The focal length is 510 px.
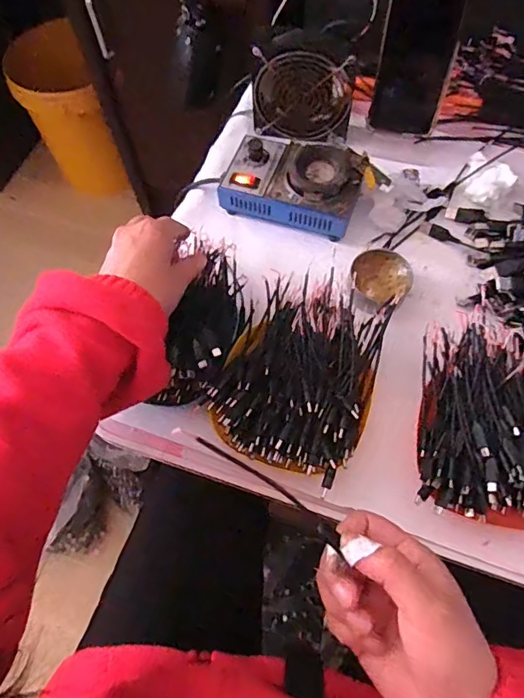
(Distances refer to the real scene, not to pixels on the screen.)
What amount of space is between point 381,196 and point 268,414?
0.946 ft

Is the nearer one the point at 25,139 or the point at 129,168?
the point at 129,168

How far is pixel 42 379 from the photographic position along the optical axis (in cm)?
31.4

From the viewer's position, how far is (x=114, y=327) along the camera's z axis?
13.22 inches

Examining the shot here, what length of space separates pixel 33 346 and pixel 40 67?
1.088 metres

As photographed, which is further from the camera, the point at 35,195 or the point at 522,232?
the point at 35,195

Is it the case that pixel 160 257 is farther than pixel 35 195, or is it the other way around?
pixel 35 195

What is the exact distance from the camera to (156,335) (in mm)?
361

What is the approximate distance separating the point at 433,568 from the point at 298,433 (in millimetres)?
151

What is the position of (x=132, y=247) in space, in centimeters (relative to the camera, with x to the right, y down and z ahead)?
(-9.7, -7.6, 38.2)

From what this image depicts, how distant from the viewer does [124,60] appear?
2.769 ft

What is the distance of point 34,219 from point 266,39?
3.373 ft

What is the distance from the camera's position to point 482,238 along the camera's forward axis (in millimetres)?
549

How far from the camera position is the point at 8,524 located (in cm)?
29.2

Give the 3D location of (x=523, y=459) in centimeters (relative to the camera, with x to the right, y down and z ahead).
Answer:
(20.5, 8.7, 39.8)

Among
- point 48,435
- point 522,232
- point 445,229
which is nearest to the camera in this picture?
point 48,435

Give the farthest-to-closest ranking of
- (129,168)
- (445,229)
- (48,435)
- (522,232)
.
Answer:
(129,168) > (445,229) > (522,232) > (48,435)

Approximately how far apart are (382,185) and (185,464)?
35.7 cm

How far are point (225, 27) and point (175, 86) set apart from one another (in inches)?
4.36

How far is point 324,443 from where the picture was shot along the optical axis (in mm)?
422

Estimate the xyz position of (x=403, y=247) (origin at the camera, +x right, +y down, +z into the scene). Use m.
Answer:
(0.157, -0.113, 0.563)

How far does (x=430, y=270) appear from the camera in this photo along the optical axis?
55.0cm

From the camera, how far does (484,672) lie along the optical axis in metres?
0.268
